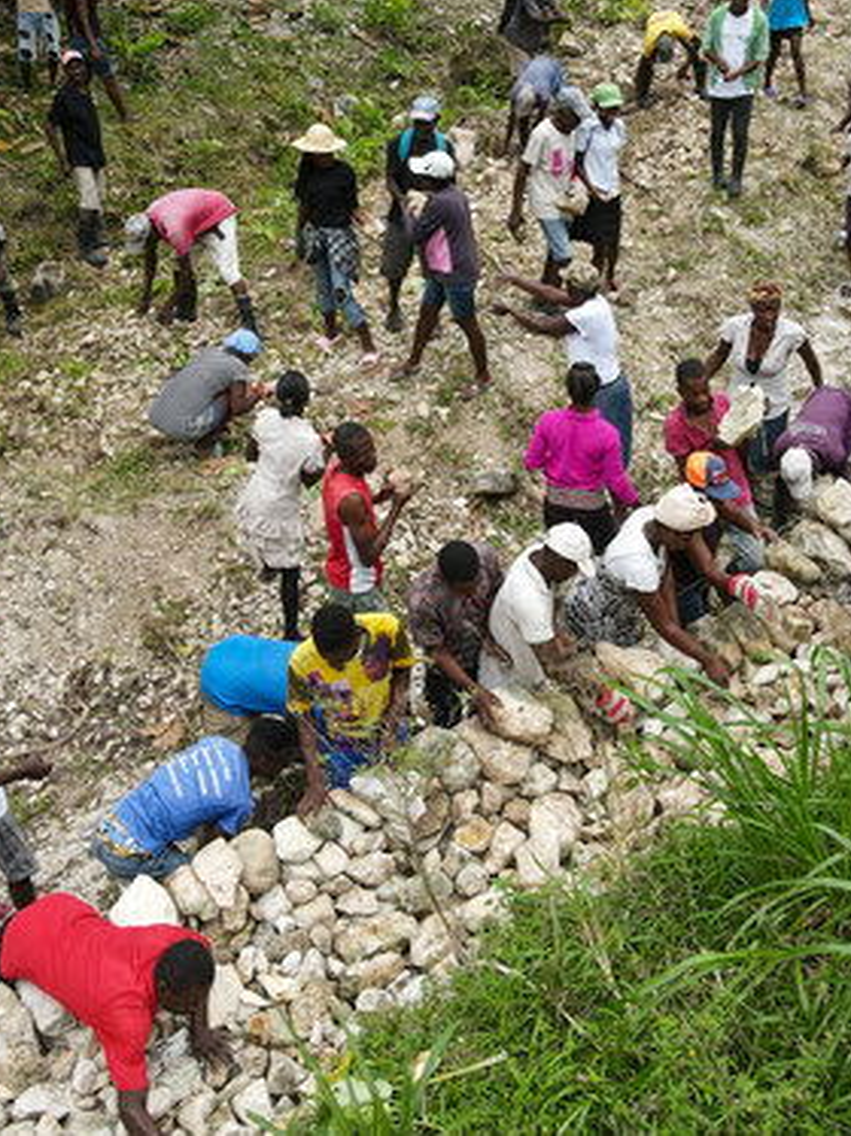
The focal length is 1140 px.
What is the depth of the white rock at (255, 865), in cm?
421.5
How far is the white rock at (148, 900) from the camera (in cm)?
400.8
